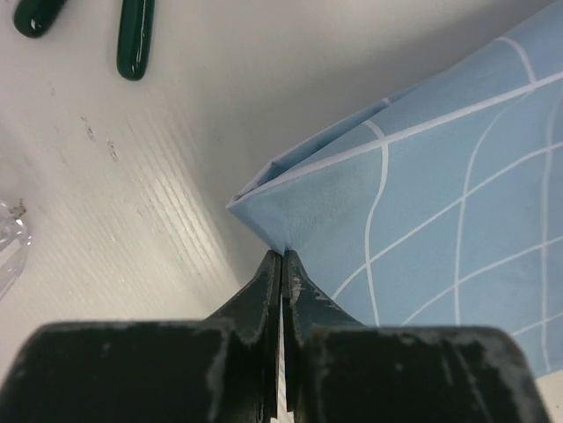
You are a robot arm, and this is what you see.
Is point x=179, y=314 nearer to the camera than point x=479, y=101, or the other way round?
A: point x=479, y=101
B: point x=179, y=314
A
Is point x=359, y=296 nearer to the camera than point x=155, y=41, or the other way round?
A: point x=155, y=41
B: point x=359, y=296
A
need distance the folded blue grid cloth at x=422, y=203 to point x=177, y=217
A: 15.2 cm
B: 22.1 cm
A
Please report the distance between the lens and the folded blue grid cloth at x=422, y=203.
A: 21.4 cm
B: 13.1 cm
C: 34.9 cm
A
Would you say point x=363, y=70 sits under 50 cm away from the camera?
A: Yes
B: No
A
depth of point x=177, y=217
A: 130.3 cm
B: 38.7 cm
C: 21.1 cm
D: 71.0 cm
C
